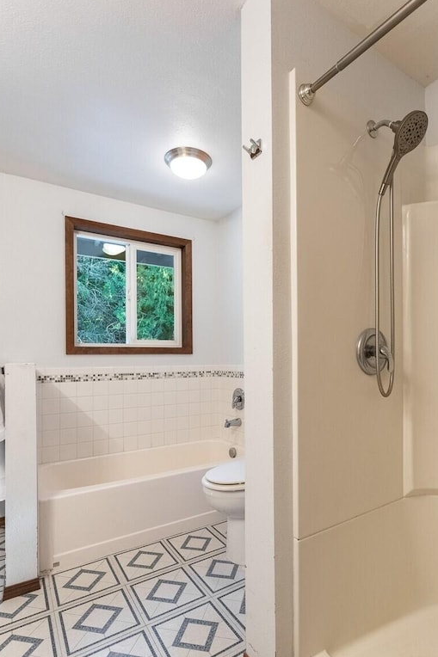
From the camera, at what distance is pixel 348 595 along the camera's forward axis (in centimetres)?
120

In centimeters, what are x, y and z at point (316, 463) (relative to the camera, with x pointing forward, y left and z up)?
(118, -33, -45)

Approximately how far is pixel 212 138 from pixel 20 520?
2.23 metres

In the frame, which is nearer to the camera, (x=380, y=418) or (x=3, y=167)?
(x=380, y=418)

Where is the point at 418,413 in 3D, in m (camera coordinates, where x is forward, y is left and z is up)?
(1.46, -0.83, -0.36)

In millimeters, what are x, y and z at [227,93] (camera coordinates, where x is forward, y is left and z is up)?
(1805, -46, 1091)

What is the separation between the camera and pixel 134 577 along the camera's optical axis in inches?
71.3

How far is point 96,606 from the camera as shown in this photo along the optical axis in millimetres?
1599

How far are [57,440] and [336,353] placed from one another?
213cm

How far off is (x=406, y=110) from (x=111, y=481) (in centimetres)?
285

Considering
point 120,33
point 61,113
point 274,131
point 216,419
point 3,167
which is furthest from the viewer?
point 216,419

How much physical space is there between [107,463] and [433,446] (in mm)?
2170

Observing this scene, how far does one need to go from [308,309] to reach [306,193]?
381 millimetres

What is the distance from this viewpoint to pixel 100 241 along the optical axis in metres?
3.00

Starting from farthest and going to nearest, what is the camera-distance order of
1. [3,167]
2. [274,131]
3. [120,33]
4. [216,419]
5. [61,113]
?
[216,419] > [3,167] > [61,113] > [120,33] > [274,131]

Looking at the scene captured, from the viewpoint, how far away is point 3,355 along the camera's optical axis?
8.24ft

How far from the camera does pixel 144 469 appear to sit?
281cm

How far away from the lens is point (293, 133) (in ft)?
4.00

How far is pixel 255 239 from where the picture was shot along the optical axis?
1.23 metres

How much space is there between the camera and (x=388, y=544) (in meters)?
1.33

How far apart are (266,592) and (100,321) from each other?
2.31 meters

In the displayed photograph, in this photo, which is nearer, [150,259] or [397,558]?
[397,558]

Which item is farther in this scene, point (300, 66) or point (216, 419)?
point (216, 419)
